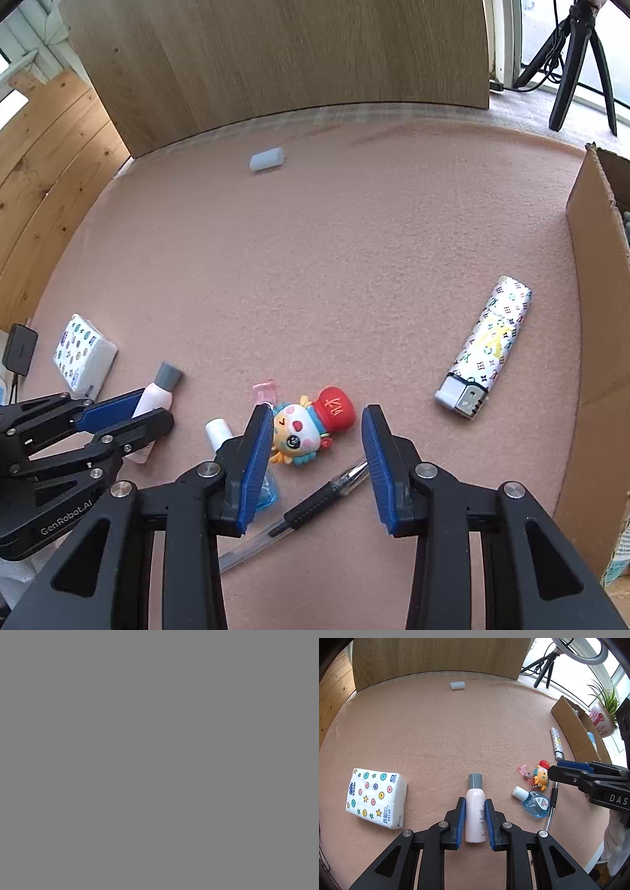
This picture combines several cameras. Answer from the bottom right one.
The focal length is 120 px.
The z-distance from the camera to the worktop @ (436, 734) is 15.3 centimeters.
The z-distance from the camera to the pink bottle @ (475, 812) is 10.6 centimeters.
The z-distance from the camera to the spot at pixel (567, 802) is 15.6 centimeters.
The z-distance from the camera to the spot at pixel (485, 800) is 11.5 centimeters.
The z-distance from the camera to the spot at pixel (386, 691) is 17.8 centimeters.
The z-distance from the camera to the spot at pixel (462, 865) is 9.9 centimeters.
